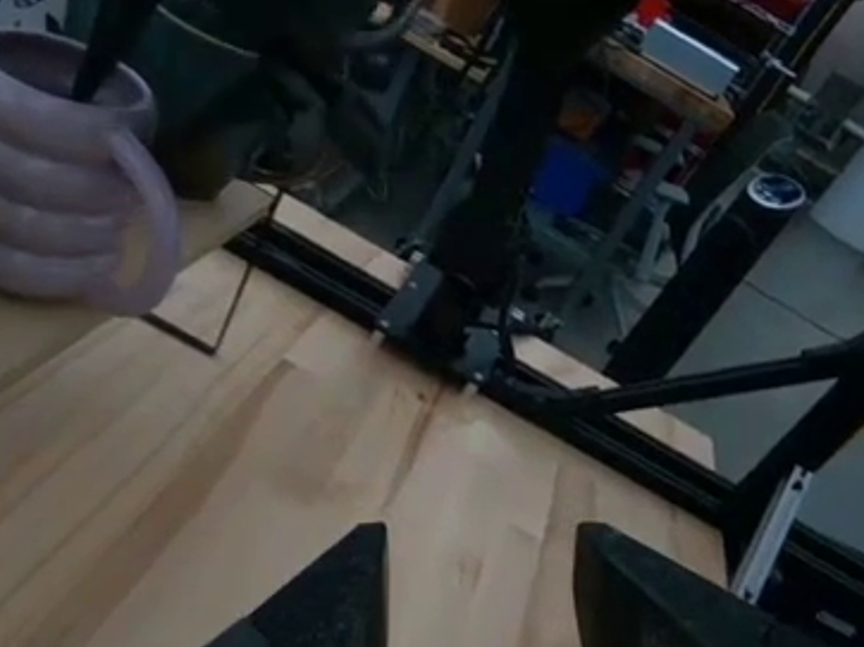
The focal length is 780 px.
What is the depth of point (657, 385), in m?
0.751
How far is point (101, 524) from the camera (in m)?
0.483
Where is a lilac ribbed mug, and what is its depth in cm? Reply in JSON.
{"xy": [58, 206], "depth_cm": 34.3}
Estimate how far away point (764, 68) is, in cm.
336.7
